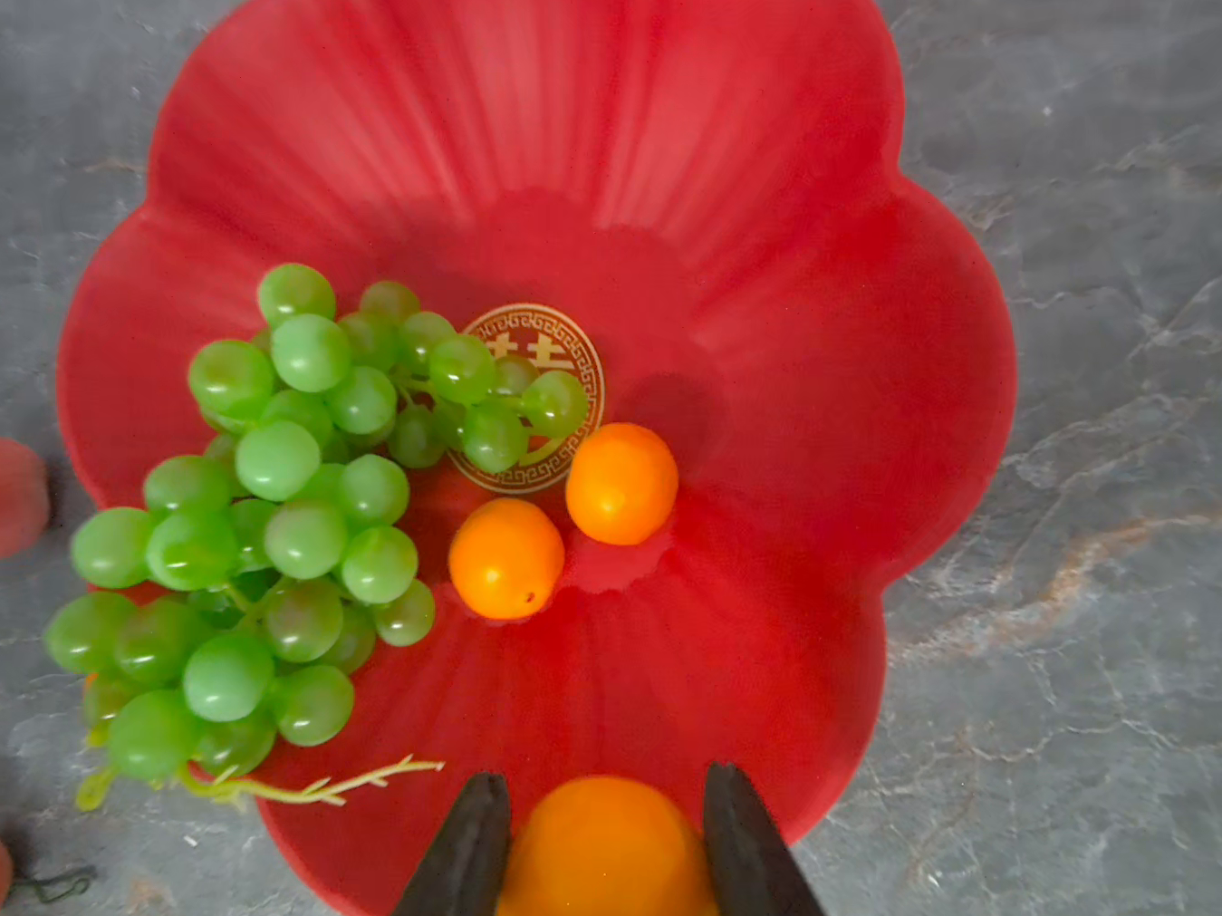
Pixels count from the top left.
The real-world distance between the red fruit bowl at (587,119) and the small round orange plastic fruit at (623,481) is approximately 11.1 centimetres.
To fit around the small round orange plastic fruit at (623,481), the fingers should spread 2.9 centimetres.
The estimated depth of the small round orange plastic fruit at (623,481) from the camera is 16.4 centimetres.
